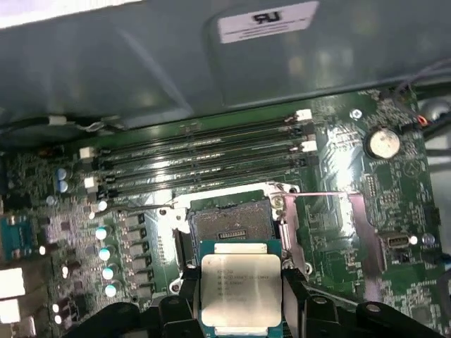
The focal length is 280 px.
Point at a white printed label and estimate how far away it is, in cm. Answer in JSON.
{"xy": [292, 17], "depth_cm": 8.9}
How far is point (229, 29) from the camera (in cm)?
9.1
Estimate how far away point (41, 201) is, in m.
0.209
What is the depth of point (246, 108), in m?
0.198
